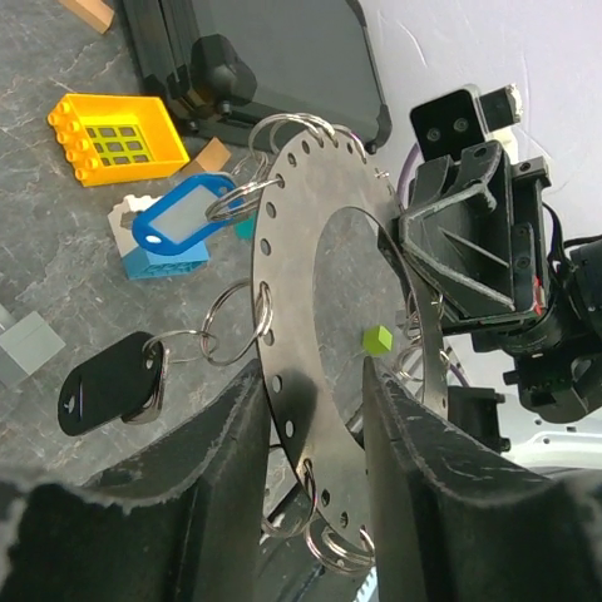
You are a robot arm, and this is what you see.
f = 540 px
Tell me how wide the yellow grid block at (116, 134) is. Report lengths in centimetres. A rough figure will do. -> 10
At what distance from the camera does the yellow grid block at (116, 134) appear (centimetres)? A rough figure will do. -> 45
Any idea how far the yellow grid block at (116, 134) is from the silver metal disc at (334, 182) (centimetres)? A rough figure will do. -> 34
